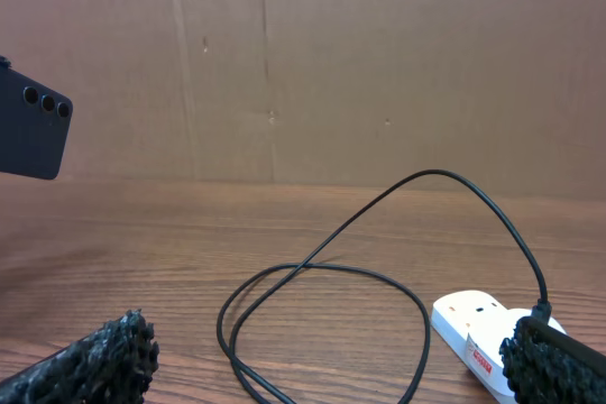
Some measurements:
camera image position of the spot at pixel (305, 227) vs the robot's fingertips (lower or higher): Higher.
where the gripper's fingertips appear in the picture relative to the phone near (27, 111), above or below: Below.
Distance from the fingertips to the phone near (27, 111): 32.2 centimetres.
